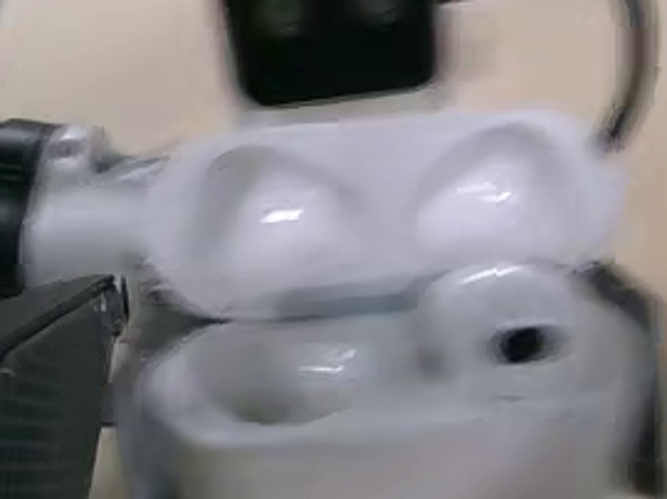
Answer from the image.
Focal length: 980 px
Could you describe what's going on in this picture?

A white earbud case sits open in the middle, with its lid tilted back and an earbud resting on the right side. Dark objects surround it, including a ridged black piece at the lower left and a blurry black item at the top. The background is a plain pale beige surface.

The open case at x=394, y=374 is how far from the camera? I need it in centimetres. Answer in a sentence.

The open case at x=394, y=374 appears at a camera distance of 10.7 centimeters.

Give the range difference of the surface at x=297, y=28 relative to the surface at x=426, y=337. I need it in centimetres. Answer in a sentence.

The front-to-back separation from the surface at x=426, y=337 back to the surface at x=297, y=28 is 7.0 centimeters.

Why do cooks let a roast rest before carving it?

Resting helps the meat hold on to its juices, so fewer run out when it is sliced.

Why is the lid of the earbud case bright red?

It isn't red; the lid is white.

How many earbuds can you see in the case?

Just one.

